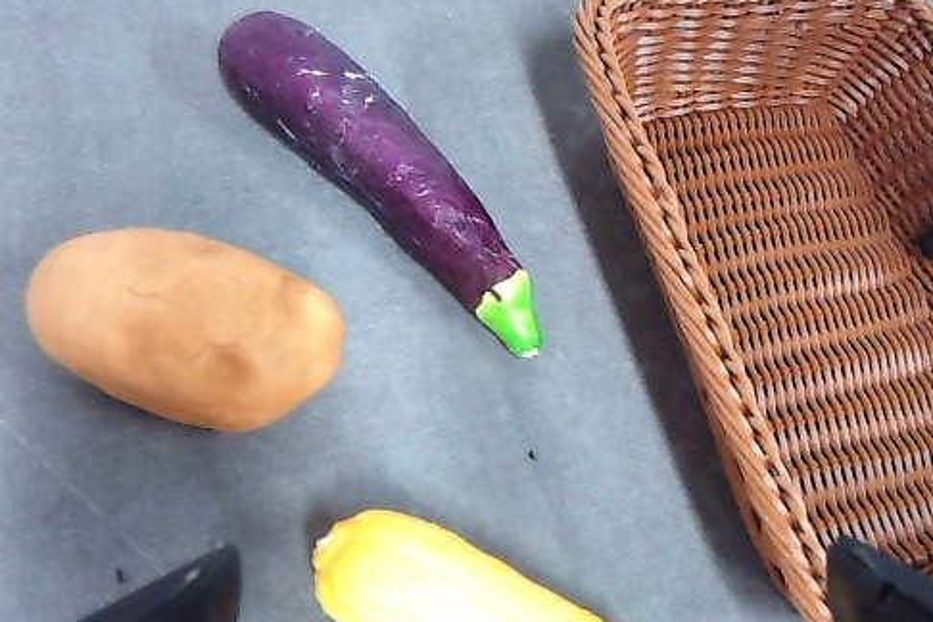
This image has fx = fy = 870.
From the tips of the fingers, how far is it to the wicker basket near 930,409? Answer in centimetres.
That's about 31.8 centimetres.
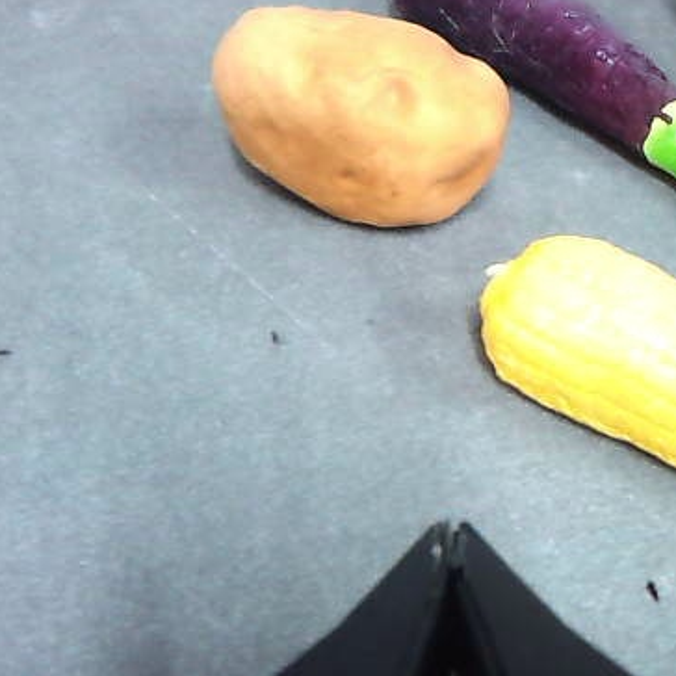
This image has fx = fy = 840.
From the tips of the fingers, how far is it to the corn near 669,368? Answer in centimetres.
That's about 9.2 centimetres.
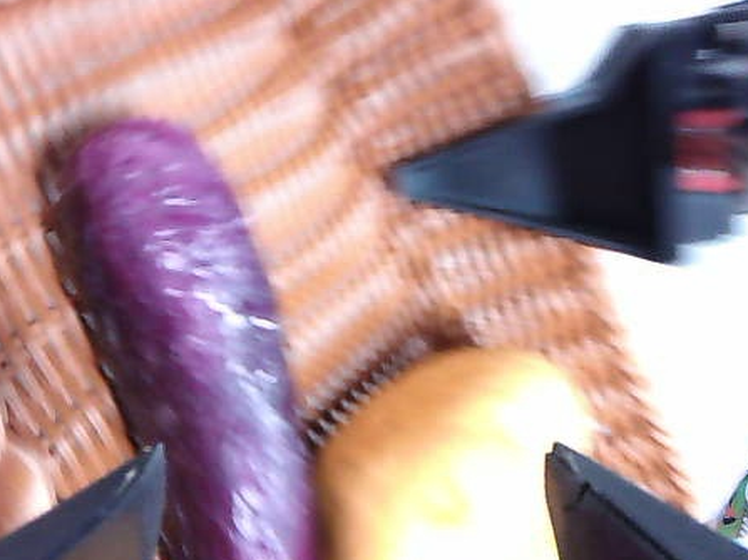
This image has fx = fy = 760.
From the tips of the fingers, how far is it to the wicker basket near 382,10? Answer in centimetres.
That's about 15.5 centimetres.
